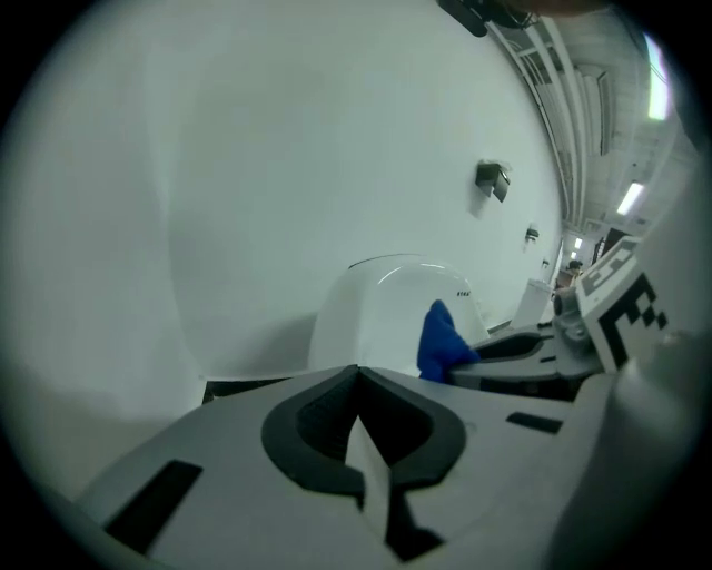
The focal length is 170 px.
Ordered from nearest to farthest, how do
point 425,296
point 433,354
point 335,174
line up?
point 433,354, point 425,296, point 335,174

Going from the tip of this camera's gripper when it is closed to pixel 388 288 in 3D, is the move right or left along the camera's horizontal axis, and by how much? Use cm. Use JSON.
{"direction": "right", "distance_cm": 3.8}

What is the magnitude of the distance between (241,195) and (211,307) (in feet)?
1.02

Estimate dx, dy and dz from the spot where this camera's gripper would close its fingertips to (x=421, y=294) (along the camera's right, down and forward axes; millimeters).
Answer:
(104, -37, 166)

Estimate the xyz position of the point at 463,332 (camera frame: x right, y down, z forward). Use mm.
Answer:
(260, 115, 358)

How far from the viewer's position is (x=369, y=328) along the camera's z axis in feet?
0.68

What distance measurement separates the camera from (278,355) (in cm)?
52.4

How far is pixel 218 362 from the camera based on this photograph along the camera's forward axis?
438 millimetres

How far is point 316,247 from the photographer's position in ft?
1.48

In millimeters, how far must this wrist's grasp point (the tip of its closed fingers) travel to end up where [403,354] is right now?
169

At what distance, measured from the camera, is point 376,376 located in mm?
92

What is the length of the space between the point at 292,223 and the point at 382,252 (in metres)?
0.29

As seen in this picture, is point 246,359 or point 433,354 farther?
point 246,359

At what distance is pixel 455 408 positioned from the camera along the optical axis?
4.9 centimetres

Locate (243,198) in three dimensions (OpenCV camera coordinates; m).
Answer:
(-0.266, -0.204, 0.329)

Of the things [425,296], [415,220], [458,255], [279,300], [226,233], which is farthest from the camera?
[458,255]

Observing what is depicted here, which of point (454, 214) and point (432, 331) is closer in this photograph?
point (432, 331)

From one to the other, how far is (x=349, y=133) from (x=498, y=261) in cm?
117.8

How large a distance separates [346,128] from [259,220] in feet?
1.10

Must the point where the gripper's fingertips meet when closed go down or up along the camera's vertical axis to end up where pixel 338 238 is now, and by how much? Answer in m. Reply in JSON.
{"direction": "up", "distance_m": 0.185}

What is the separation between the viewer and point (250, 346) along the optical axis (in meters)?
0.47

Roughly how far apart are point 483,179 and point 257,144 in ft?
2.85

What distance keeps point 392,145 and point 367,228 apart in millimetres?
274

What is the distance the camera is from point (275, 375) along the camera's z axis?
1.793 feet

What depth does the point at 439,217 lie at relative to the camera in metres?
0.59

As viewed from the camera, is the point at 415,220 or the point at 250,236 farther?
the point at 415,220

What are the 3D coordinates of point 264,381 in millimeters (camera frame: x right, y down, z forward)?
(-336, 356, 526)
